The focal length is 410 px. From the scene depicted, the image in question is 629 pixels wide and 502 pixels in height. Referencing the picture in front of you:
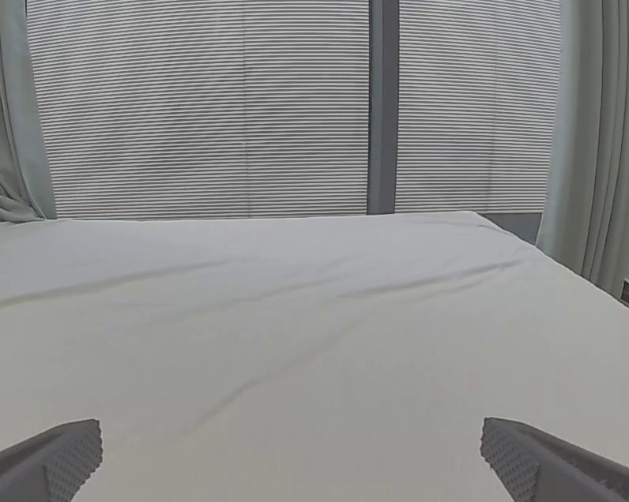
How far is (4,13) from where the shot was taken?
106.1cm

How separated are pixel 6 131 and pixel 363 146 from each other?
137.5 cm

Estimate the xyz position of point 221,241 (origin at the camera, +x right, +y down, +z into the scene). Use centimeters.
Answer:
(-27.4, -2.5, 118.7)

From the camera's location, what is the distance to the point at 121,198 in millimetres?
1516

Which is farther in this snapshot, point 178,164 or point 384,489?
point 178,164

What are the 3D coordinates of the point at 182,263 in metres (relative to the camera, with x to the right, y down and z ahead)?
(-0.336, 0.034, 1.014)

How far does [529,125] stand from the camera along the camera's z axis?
149.7 cm

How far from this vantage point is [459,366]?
625 mm

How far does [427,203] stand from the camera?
1.555 m

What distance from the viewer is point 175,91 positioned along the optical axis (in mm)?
1418

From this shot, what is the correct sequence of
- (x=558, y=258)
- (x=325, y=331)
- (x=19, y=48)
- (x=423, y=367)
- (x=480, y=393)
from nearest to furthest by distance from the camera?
1. (x=480, y=393)
2. (x=423, y=367)
3. (x=325, y=331)
4. (x=19, y=48)
5. (x=558, y=258)

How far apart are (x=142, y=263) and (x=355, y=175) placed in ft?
3.059

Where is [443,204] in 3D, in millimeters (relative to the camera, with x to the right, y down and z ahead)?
(508, -176, 1564)

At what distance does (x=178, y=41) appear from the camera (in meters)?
1.356

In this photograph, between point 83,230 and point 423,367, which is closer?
point 423,367

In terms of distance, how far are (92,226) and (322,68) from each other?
103.5 centimetres

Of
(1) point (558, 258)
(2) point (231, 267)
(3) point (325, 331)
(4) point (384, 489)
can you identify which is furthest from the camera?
(1) point (558, 258)

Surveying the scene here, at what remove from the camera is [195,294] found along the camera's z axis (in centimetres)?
85.5

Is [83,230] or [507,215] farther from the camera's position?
[507,215]

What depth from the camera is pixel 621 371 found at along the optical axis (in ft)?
1.901

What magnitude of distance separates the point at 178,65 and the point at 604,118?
165.9 centimetres

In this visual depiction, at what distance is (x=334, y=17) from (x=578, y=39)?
0.936m

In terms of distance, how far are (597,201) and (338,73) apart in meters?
1.155
